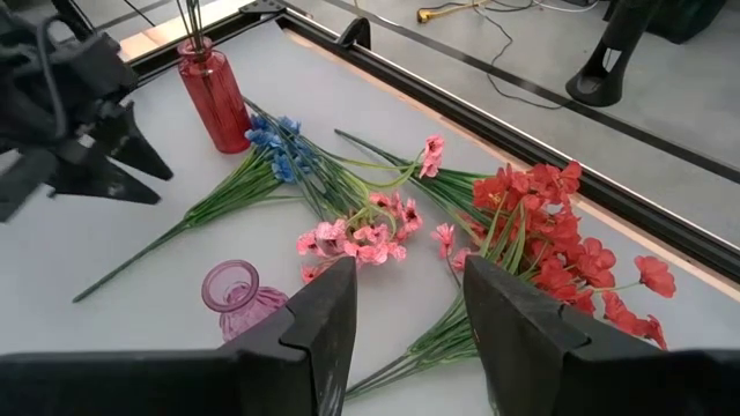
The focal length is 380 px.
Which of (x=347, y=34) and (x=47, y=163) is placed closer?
(x=47, y=163)

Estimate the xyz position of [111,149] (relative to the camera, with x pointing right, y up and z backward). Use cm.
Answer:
(-23.6, 5.4, -33.0)

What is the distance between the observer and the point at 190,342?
1.097 ft

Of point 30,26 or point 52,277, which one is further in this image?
point 52,277

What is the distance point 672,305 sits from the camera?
345 millimetres

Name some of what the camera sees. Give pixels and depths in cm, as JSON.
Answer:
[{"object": "red sprig", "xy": [555, 231], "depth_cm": 30.7}]

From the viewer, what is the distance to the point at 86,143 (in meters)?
0.306

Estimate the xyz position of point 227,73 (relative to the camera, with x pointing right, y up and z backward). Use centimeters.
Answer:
(-16.4, 15.1, -40.9)

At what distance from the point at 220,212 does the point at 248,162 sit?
67 millimetres

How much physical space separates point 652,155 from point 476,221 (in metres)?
1.735

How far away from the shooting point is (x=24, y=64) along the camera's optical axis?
27.5cm

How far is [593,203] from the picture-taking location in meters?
0.413

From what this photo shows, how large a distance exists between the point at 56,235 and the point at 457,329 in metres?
0.436

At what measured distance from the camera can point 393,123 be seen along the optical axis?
1.638 ft

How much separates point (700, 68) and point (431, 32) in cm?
149.7

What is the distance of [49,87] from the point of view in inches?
11.00

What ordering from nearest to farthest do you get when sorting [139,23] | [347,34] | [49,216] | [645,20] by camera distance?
[49,216] < [347,34] < [645,20] < [139,23]

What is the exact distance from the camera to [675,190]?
1532 mm
